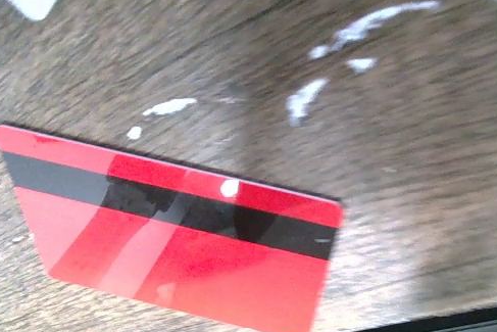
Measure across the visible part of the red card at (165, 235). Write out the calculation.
Actual size ~ 8.8 cm
Opposite edges: (17, 201), (325, 272)
Apparent size = sqrt((325 - 17)**2 + (272 - 201)**2) = 316 px
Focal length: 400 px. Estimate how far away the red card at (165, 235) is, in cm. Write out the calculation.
Distance = focal length * actual size / apparent size = 400 * 8.8 / 316 = 11.1 cm
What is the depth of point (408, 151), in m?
0.080
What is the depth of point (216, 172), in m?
0.092
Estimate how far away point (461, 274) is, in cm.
9.7
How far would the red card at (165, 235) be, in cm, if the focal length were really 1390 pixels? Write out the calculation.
Distance = focal length * actual size / apparent size = 1390 * 8.8 / 316 = 38.7 cm
